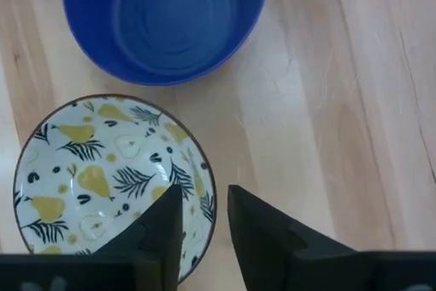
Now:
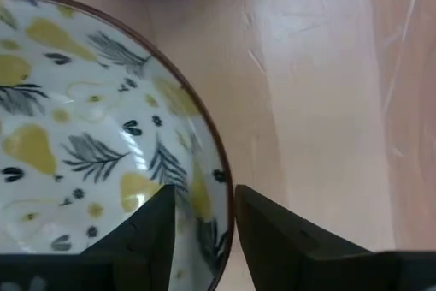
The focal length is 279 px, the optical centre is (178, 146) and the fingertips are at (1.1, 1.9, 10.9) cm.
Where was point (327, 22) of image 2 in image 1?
[280, 98]
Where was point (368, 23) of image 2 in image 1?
[302, 99]
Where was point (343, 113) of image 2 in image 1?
[293, 153]
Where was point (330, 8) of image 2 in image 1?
[281, 90]
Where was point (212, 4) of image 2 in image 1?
[214, 89]
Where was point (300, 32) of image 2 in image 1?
[265, 104]
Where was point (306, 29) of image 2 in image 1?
[268, 102]
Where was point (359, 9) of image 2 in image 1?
[297, 91]
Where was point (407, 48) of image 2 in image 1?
[325, 116]
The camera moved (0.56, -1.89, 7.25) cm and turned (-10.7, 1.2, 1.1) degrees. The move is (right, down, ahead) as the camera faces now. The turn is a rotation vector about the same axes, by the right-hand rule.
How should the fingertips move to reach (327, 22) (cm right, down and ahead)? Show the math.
In image 1: (280, 98)
Lens distortion: small
Without the rotation = (280, 98) rotated by (10.7, -1.2, -1.1) degrees = (277, 40)
Disparity in x = 277 - 327 = -50 px
Pixels from centre = 277 - 178 = 99 px
Depth = (focal length * move right - pixels from centre * move ahead) / disparity = (279 * 0.56 - 99 * 7.25) / (-50) = (156.24 - 717.75) / (-50) = -561.51 / (-50) = 11.2 cm
Right of the camera = (x - centre x) * depth / focal length = (327 - 178) * 11.2 / 279 = 6.0 cm
Down from the camera = (y - centre y) * depth / focal length = (22 - 146) * 11.2 / 279 = -5.0 cm
Offset = (right, down, depth) - fingertips = (6.0, -5.0, 11.2) - (1.1, 1.9, 10.9) = (4.9, -6.9, 0.3) cm
Is that point where the fingertips would close? no
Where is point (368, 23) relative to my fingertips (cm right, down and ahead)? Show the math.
In image 1: (302, 99)
Lens distortion: small
Without the rotation = (302, 99) rotated by (10.7, -1.2, -1.1) degrees = (300, 41)
Disparity in x = 300 - 368 = -68 px
Pixels from centre = 300 - 178 = 122 px
Depth = (focal length * move right - pixels from centre * move ahead) / disparity = (279 * 0.56 - 122 * 7.25) / (-68) = (156.24 - 884.5) / (-68) = -728.26 / (-68) = 10.7 cm
Right of the camera = (x - centre x) * depth / focal length = (368 - 178) * 10.7 / 279 = 7.3 cm
Down from the camera = (y - centre y) * depth / focal length = (23 - 146) * 10.7 / 279 = -4.7 cm
Offset = (right, down, depth) - fingertips = (7.3, -4.7, 10.7) - (1.1, 1.9, 10.9) = (6.2, -6.6, -0.2) cm
Is that point where the fingertips would close? no
